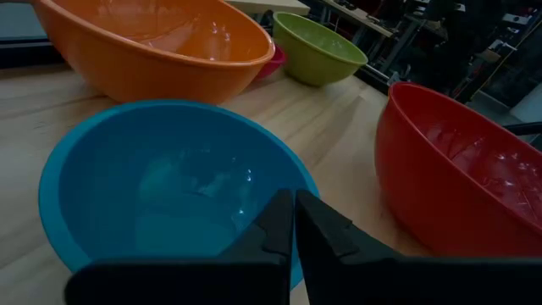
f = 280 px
- how far away is the spot at pixel (x=58, y=130) from the blue bowl near (x=162, y=183)
I need it in cm. No need to be exact. Format: JSON
- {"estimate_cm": 10}
- Tell me if the spot at pixel (x=22, y=135) is beyond 12 cm from the camera. Format: JSON
- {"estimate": true}
- is the camera less than 20 cm away from the spot at pixel (x=269, y=90)
Format: JSON
- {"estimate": false}
